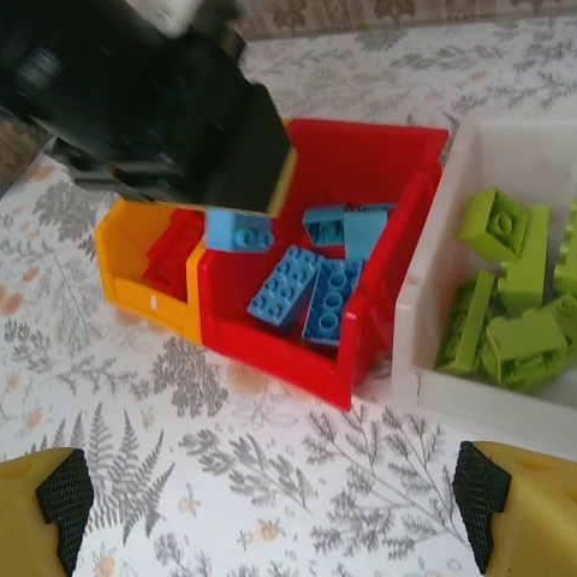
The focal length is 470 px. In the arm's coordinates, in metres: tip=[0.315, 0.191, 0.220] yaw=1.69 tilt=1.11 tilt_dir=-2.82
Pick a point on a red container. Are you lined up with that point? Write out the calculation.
Red container: pixel (355, 165)
Where the gripper would land if lowered vertically: (421, 563)
Gap right in the image ≈ 0.011 m (measured in the arm's xy plane; from this camera angle, the point appears left of the landing spot)
Gap up in the image ≈ 0.255 m
Image right, in the arm's axes = (cos(yaw), sin(yaw)) = (cos(1.69), sin(1.69)) = (-0.119, 0.993)
Image up, in the arm's axes = (-sin(yaw), cos(yaw)) = (-0.993, -0.119)
Move = gap right × image right + gap up × image up = 0.011 × (-0.119, 0.993) + 0.255 × (-0.993, -0.119) = (-0.255, -0.019) m
Goal = tip + move = (0.315, 0.191) + (-0.255, -0.019) = (0.060, 0.172) m
Distance to move = √((-0.255)² + (-0.019)²) = 0.256 m
Lined up (within 0.02 m)? 0.256 ≥ 0.02, so no
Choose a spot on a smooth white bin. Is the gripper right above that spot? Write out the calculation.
Smooth white bin: pixel (542, 159)
Where the gripper would land if lowered vertically: (421, 563)
Gap right in the image ≈ 0.124 m
Gap up in the image ≈ 0.202 m
Image right, in the arm's axes = (cos(yaw), sin(yaw)) = (cos(1.69), sin(1.69)) = (-0.119, 0.993)
Image up, in the arm's axes = (-sin(yaw), cos(yaw)) = (-0.993, -0.119)
Move = gap right × image right + gap up × image up = 0.124 × (-0.119, 0.993) + 0.202 × (-0.993, -0.119) = (-0.215, 0.099) m
Goal = tip + move = (0.315, 0.191) + (-0.215, 0.099) = (0.100, 0.290) m
Distance to move = √((-0.215)² + 0.099²) = 0.237 m
Lined up (within 0.02 m)? 0.237 ≥ 0.02, so no
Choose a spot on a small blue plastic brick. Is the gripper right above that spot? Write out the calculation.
Small blue plastic brick: pixel (339, 275)
Where the gripper would land if lowered vertically: (421, 563)
Gap right in the image ≈ -0.016 m
Gap up in the image ≈ 0.176 m
Image right, in the arm's axes = (cos(yaw), sin(yaw)) = (cos(1.69), sin(1.69)) = (-0.119, 0.993)
Image up, in the arm's axes = (-sin(yaw), cos(yaw)) = (-0.993, -0.119)
Move = gap right × image right + gap up × image up = -0.016 × (-0.119, 0.993) + 0.176 × (-0.993, -0.119) = (-0.173, -0.037) m
Goal = tip + move = (0.315, 0.191) + (-0.173, -0.037) = (0.142, 0.154) m
Distance to move = √((-0.173)² + (-0.037)²) = 0.177 m
Lined up (within 0.02 m)? 0.177 ≥ 0.02, so no
